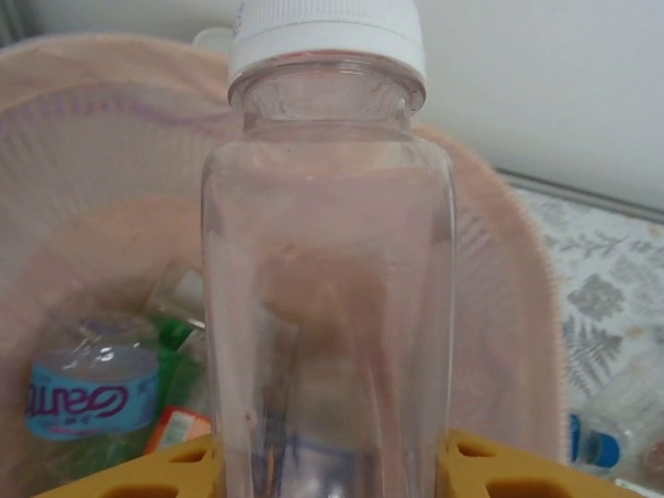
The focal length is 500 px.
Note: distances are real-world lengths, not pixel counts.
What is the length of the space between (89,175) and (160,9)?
0.370 meters

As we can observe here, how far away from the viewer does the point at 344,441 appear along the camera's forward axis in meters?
0.072

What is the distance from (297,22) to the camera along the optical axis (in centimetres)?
8.1

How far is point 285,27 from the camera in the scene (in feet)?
0.266

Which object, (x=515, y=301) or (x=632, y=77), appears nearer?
(x=515, y=301)

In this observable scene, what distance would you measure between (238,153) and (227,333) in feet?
0.095

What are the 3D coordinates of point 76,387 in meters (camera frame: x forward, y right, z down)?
(0.272, -0.142, 0.077)

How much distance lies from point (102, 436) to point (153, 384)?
40 millimetres

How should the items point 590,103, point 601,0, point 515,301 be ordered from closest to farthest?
point 515,301
point 601,0
point 590,103

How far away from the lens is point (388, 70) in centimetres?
8.4

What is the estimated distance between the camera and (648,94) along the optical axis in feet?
1.772

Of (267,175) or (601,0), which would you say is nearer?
(267,175)

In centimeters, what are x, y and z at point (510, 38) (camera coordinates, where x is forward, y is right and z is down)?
(50.4, 17.7, -20.8)

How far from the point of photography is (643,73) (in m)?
0.518

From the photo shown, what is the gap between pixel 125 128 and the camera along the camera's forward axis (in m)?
0.219

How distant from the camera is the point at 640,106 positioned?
0.554m

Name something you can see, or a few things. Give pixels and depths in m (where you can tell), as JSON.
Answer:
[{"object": "clear white-capped bottle", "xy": [327, 279]}, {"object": "pale-pink bin", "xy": [47, 63], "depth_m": 0.194}, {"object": "blue-labelled bottle", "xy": [92, 400], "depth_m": 0.275}]

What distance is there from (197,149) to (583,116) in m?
0.501
